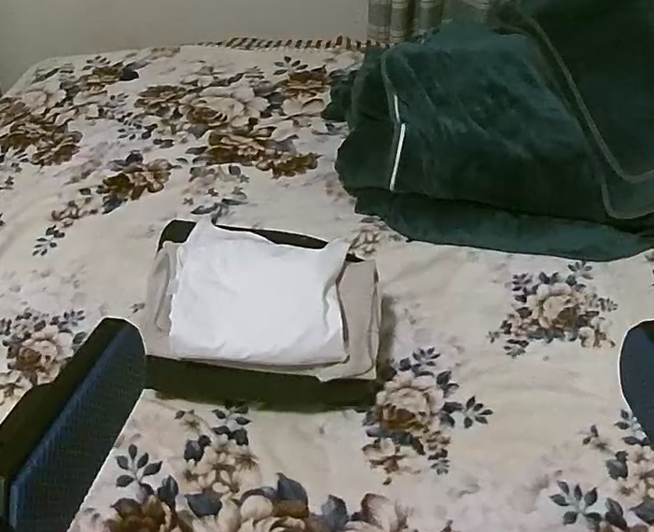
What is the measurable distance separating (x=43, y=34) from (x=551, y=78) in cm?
175.1

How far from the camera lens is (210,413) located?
78.1cm

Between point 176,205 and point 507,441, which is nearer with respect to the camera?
point 507,441

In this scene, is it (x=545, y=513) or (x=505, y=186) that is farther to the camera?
(x=505, y=186)

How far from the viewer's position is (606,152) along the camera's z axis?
2.810 feet

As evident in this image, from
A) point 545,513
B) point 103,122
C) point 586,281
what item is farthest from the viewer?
point 103,122

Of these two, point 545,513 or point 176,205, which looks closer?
point 545,513

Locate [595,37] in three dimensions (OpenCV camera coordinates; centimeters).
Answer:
(52.1, -42.7, 94.7)

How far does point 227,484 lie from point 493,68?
0.848 meters

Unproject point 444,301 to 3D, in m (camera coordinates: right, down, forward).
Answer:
(0.189, 0.061, 0.915)

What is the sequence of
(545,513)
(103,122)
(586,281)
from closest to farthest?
1. (545,513)
2. (586,281)
3. (103,122)

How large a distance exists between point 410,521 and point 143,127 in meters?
1.035

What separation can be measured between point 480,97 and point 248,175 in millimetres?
488

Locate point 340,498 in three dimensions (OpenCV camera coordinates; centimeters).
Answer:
(1.2, 30.4, 69.4)

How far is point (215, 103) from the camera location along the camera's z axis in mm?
1336

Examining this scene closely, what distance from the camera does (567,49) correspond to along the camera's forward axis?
3.169ft

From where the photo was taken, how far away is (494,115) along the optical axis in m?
0.954

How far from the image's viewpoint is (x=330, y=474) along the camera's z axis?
71.8cm

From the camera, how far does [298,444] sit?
2.464 feet

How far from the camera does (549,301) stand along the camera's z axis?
900mm

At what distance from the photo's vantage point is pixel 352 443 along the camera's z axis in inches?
29.47

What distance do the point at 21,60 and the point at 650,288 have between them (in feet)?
7.042

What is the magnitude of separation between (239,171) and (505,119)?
545 millimetres
